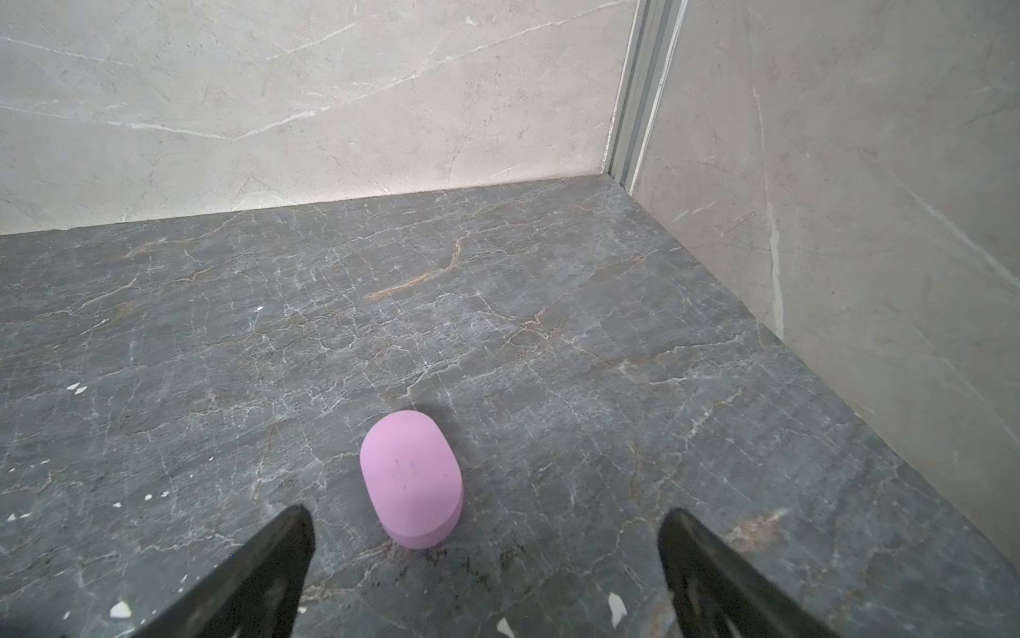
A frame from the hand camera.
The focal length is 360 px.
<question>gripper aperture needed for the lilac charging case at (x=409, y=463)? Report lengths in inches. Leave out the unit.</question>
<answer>1.6</answer>
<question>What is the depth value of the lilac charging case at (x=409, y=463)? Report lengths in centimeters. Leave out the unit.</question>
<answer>16.8</answer>
